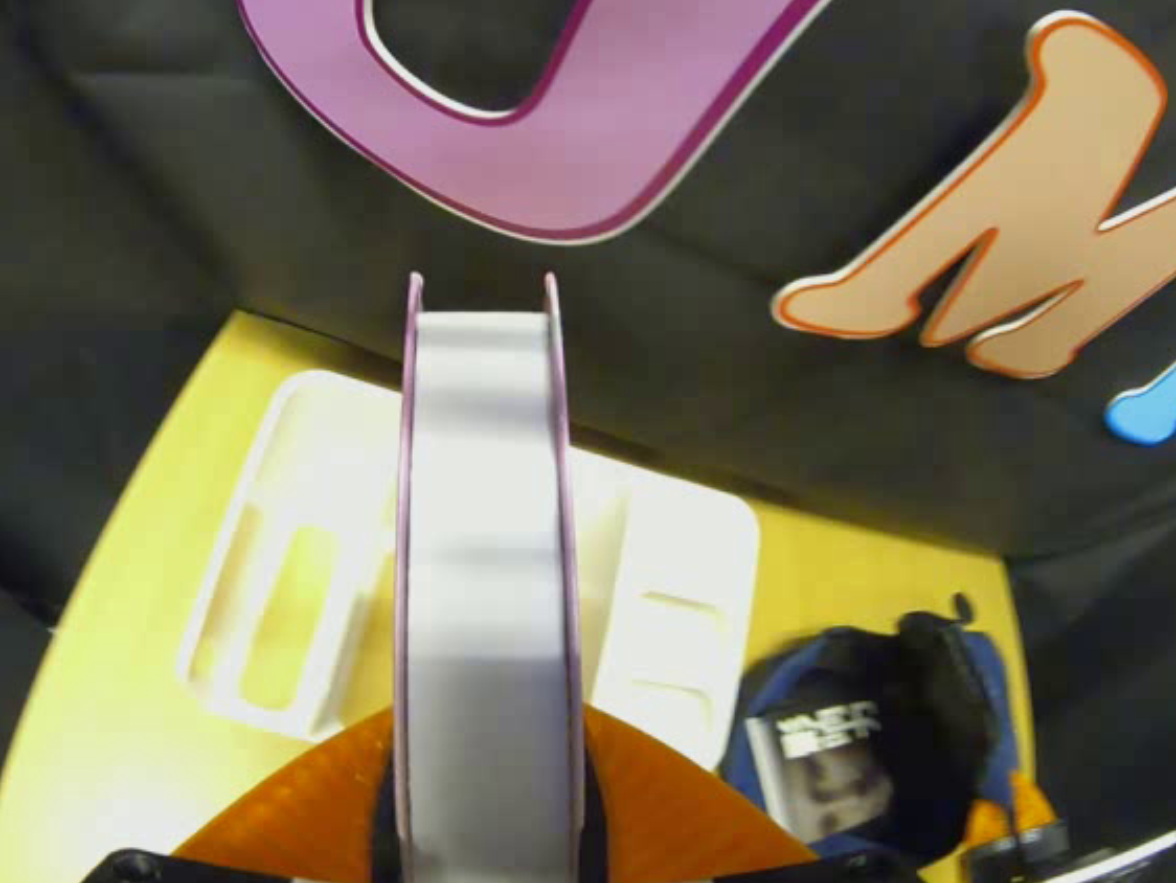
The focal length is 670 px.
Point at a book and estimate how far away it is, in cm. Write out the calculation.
Position in the image: (492, 645)
Edges: (395, 646), (579, 640)
Size in the image = √((579 - 395)² + (646 - 640)²) = 184 px
Actual size ≈ 3.3 cm
Distance = focal length · actual size / size in the image = 670 · 3.3 / 184 = 12.0 cm
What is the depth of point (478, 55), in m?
0.273
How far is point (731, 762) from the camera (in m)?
0.489
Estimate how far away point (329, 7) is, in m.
0.252
